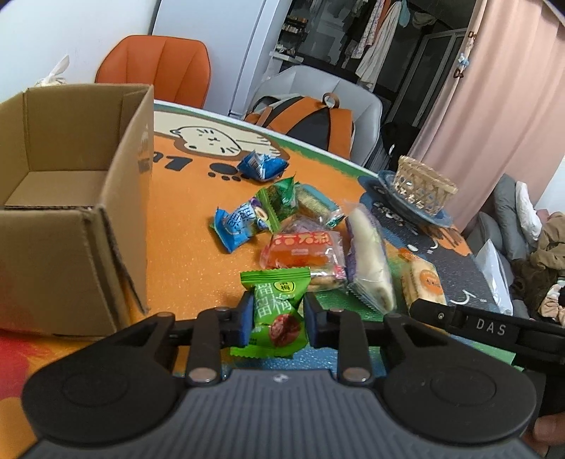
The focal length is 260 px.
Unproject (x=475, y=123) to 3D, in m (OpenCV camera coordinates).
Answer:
(1.240, -0.711, 1.217)

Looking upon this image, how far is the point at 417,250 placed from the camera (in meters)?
0.332

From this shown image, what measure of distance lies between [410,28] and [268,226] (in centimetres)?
315.3

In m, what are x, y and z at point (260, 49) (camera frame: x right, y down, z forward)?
(-0.082, -0.756, 0.875)

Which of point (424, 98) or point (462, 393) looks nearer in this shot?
point (462, 393)

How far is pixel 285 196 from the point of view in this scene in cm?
23.9

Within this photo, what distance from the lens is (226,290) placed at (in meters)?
0.188

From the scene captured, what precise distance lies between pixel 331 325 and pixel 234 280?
11.0cm

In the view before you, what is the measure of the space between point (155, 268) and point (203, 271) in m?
0.037

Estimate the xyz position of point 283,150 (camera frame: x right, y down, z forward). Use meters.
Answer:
(0.005, -0.147, 0.441)

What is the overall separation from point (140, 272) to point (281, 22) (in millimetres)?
1428

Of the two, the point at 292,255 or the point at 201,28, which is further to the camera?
the point at 201,28

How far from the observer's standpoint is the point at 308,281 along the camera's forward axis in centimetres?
15.2

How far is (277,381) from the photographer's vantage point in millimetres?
58

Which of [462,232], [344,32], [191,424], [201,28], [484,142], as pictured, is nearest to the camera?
[191,424]

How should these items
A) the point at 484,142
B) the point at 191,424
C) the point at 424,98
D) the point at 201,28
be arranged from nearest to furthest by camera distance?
1. the point at 191,424
2. the point at 201,28
3. the point at 484,142
4. the point at 424,98

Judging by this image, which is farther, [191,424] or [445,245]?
[445,245]

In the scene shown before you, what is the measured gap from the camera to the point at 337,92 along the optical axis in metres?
0.838

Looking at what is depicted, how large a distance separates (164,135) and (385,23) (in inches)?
97.84

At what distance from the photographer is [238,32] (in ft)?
2.704

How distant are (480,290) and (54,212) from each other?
465 mm

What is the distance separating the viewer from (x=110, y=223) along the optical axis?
78 millimetres

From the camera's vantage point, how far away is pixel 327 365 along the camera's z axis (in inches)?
6.40
